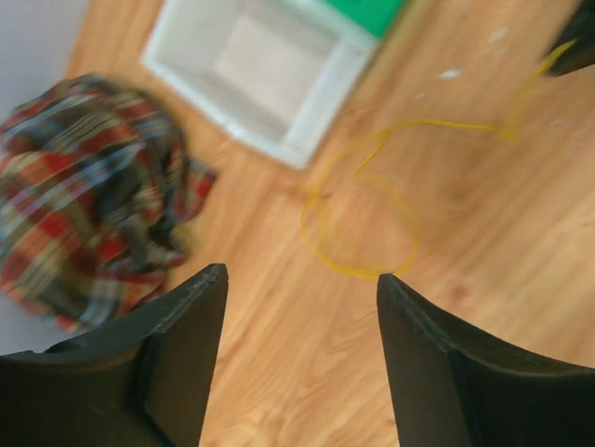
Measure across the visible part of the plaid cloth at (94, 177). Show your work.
True size: about 27.7 cm
Endpoints: (42, 316), (128, 87)
Size in pixels = sqrt((128 - 42)^2 + (316 - 87)^2) = 245 px
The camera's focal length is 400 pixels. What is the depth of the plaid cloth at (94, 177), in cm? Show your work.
Depth = focal length * true size / size in pixels = 400 * 27.7 / 245 = 45.2 cm
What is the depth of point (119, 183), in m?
0.441
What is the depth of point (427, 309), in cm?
10.4
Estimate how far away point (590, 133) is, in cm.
27.2
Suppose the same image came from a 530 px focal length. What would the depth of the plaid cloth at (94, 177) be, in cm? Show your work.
Depth = focal length * true size / size in pixels = 530 * 27.7 / 245 = 59.9 cm
